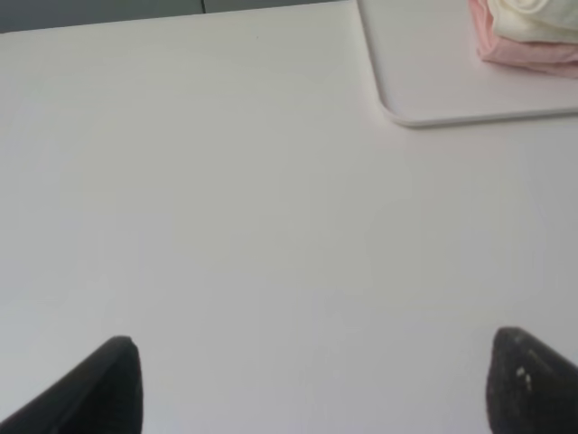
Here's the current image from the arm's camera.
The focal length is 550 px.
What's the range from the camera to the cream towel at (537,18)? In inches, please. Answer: ~18.1 in.
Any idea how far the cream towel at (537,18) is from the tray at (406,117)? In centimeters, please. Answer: ~13.1 cm.
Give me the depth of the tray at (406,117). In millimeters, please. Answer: ~511 mm.
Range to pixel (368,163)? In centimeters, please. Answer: ~48.3 cm.
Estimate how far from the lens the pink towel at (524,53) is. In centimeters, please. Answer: ~51.0 cm.
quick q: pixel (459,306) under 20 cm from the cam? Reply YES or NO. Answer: NO.
